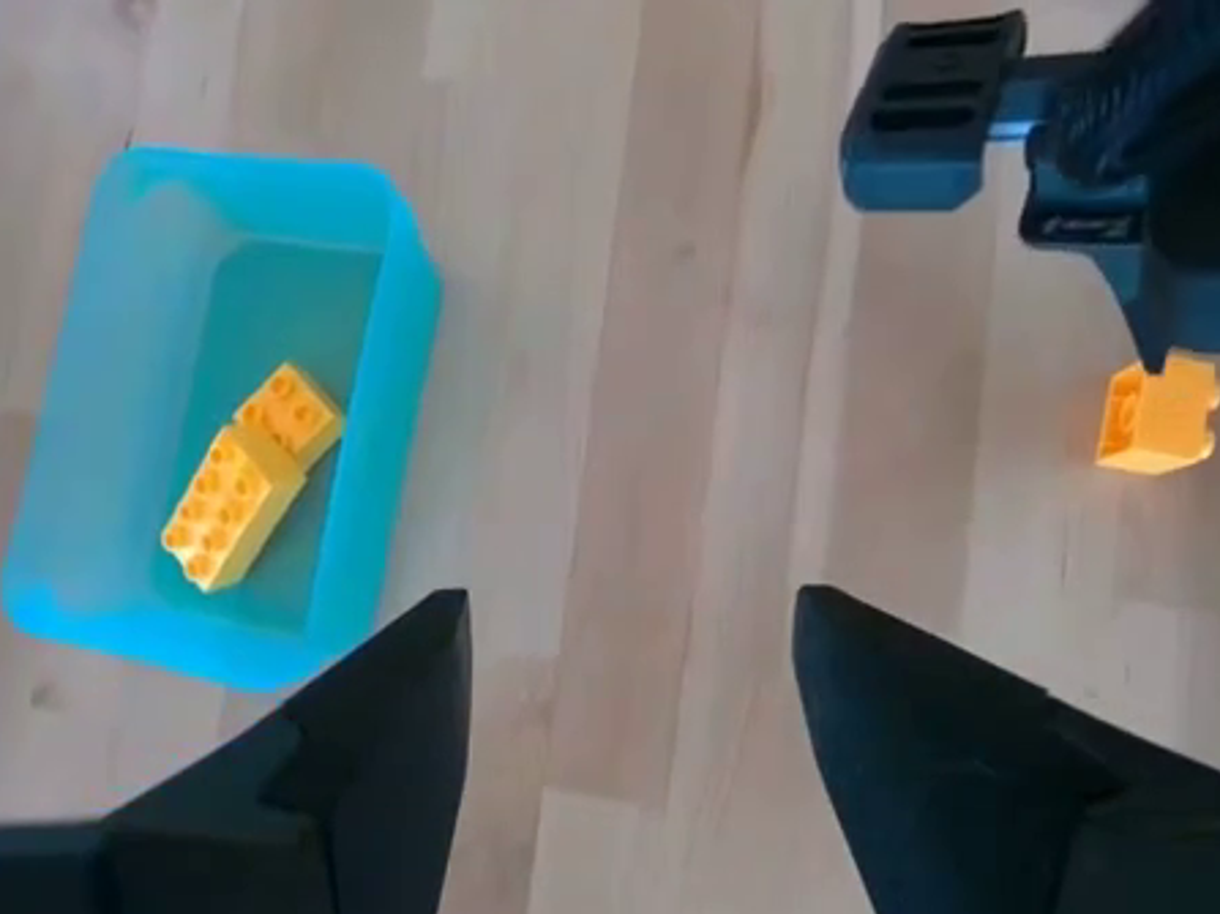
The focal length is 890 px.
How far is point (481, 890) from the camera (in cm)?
33.8
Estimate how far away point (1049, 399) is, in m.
0.309
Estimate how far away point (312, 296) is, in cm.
38.3
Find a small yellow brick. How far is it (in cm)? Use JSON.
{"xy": [247, 481], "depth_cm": 33.8}
